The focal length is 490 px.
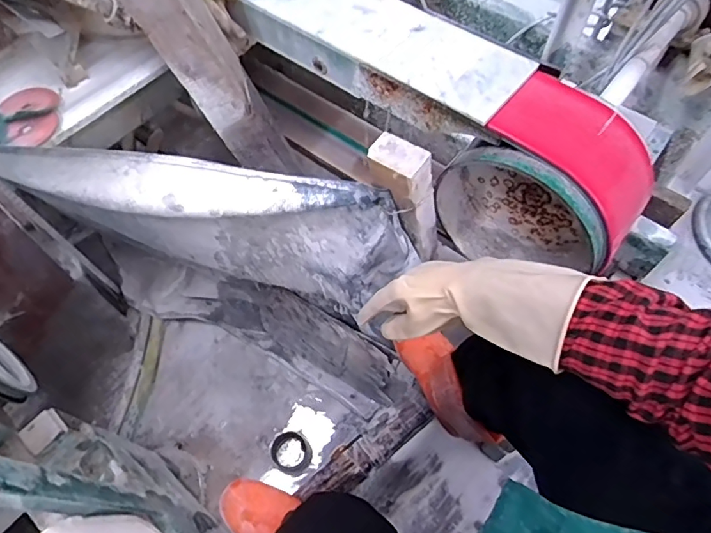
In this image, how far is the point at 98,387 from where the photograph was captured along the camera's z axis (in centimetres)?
120.8

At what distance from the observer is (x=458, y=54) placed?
0.691 m

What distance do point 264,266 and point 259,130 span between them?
0.275m

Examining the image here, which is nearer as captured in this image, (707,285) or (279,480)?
(279,480)

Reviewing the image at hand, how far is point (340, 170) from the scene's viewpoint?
0.962m

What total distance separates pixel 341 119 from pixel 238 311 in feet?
1.839

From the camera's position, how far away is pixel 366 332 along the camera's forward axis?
3.419 ft

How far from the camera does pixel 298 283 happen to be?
41.31 inches

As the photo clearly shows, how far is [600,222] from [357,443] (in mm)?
523

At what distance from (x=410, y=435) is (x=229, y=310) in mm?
632

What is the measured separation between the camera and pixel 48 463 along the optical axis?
0.708 metres

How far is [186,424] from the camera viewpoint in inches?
45.84

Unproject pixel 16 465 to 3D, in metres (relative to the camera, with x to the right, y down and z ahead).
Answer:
(-0.334, 0.196, 0.478)

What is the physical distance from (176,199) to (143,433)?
68.9cm

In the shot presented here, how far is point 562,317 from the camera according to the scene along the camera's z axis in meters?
0.391

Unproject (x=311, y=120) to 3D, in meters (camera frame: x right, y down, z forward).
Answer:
(-0.094, -0.308, 1.022)

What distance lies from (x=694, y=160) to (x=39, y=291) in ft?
5.089

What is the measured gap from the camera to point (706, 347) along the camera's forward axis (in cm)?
32.9

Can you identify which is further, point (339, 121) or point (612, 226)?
point (339, 121)

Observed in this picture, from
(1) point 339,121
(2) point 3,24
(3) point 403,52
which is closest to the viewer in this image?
(3) point 403,52

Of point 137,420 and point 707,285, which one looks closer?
point 137,420

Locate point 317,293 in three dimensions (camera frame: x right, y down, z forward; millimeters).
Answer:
(-84, 60, 1076)

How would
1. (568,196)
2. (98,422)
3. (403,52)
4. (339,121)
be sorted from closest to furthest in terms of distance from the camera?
1. (568,196)
2. (403,52)
3. (339,121)
4. (98,422)
